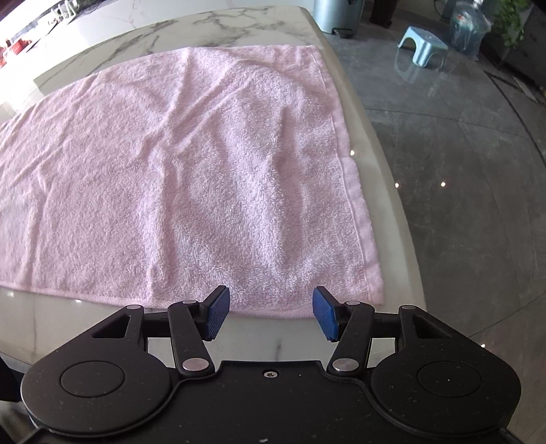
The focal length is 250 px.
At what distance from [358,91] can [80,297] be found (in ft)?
3.227

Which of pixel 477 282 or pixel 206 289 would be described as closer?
pixel 206 289

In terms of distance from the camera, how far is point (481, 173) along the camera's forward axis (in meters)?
0.701

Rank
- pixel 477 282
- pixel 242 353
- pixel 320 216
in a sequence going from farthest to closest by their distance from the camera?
pixel 477 282 > pixel 320 216 > pixel 242 353

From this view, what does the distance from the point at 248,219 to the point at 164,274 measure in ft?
0.249

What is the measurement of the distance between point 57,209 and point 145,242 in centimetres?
12.6

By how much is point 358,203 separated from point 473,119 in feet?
3.751

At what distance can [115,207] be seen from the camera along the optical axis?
7.74 inches

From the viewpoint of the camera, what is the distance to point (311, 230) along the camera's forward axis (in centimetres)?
19.1

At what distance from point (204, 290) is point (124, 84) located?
29.3cm

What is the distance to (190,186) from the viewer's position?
20.3 centimetres

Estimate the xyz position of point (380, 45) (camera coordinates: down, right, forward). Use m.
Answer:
(-0.935, 0.556, 0.955)

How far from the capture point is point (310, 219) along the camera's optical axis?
19.3 cm

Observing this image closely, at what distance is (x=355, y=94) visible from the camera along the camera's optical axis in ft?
0.813

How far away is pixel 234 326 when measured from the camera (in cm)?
16.8

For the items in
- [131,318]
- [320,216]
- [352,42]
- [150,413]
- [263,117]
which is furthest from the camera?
[352,42]

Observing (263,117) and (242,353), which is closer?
(242,353)

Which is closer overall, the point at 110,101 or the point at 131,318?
the point at 131,318

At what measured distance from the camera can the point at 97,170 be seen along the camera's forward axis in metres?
0.210

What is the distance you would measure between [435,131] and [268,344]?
3.163 ft

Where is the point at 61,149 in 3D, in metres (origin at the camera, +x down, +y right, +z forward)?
(-0.100, -0.256, 0.224)

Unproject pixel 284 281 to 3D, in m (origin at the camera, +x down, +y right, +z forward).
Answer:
(0.035, 0.009, 0.177)

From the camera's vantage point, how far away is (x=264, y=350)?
16.4 cm
